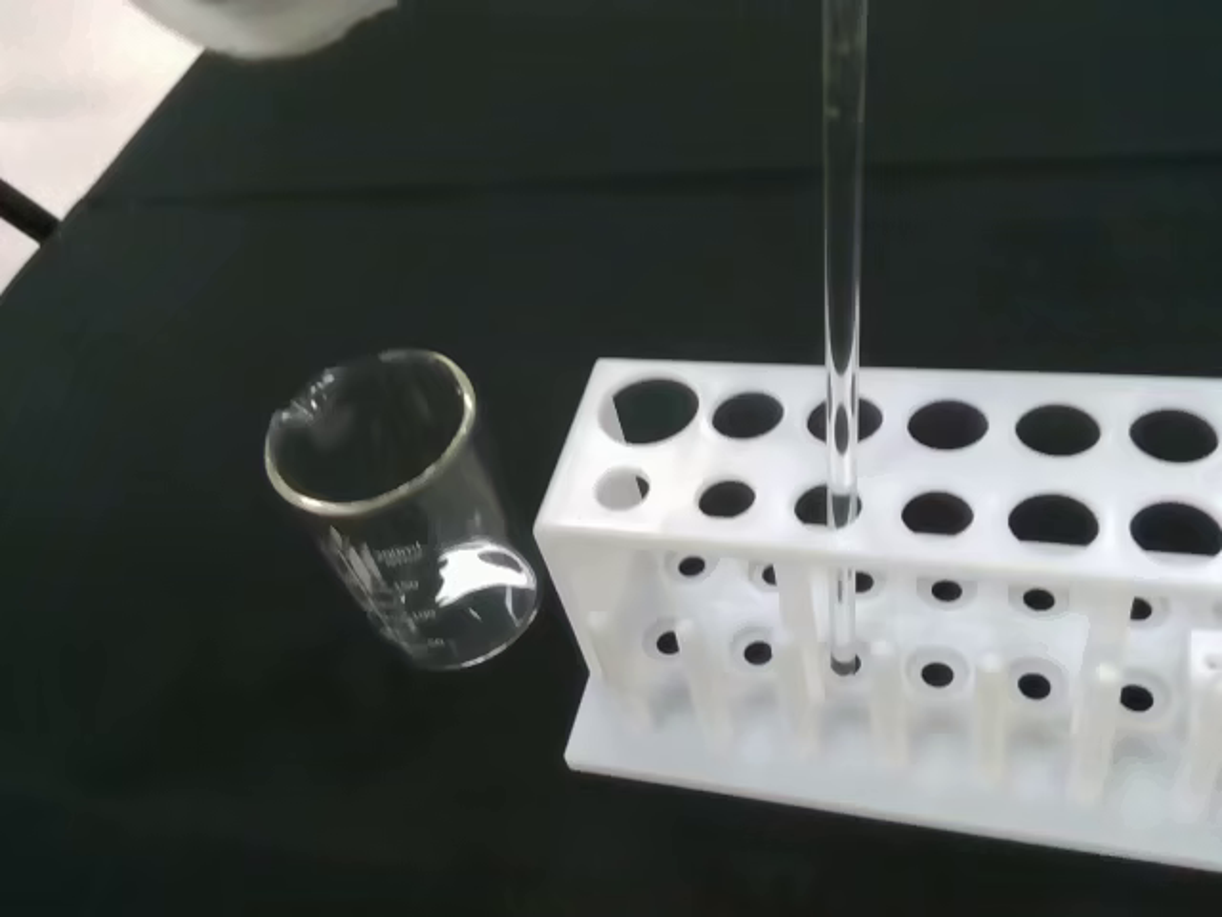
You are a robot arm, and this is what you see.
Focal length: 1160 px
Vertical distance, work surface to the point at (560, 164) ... 0.0 in.
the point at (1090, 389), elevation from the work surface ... 3.4 in.
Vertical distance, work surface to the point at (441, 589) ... 1.8 in.
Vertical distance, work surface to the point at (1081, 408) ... 3.4 in.
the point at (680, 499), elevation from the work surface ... 3.5 in.
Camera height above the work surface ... 13.4 in.
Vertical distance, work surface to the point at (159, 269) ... 0.0 in.
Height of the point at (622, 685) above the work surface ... 1.4 in.
